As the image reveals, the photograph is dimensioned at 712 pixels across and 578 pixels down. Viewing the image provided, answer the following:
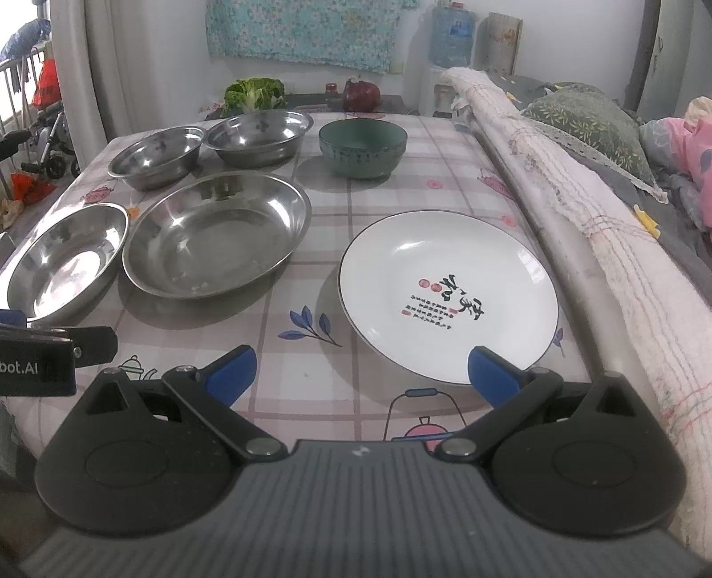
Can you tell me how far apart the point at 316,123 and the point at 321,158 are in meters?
0.157

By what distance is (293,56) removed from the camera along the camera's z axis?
1805 mm

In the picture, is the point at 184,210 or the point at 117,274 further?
the point at 184,210

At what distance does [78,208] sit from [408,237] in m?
0.513

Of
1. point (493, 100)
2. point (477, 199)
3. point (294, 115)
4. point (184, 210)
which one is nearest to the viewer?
point (184, 210)

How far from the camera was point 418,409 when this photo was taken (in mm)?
215

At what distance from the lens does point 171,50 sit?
139.3 cm

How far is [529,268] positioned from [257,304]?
0.802 feet

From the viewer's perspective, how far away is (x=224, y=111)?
732 millimetres

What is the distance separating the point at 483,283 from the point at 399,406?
0.138 meters

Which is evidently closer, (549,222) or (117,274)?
(117,274)

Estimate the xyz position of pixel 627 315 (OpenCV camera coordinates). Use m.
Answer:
(0.237, 0.039, 0.224)

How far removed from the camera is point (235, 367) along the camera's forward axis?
0.351 ft

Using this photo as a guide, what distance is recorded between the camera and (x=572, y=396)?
7.1 cm

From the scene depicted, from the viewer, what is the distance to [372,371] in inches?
9.28

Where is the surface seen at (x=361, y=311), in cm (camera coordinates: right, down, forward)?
(0.1, 2.9, 24.6)

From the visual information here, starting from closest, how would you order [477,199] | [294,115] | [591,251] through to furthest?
[591,251], [477,199], [294,115]

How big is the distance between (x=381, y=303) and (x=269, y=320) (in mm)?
92

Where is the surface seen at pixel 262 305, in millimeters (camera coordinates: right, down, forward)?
(-83, 29, 275)

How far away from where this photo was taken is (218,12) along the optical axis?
5.050ft

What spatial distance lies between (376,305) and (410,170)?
25.5cm

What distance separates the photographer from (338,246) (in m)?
0.330
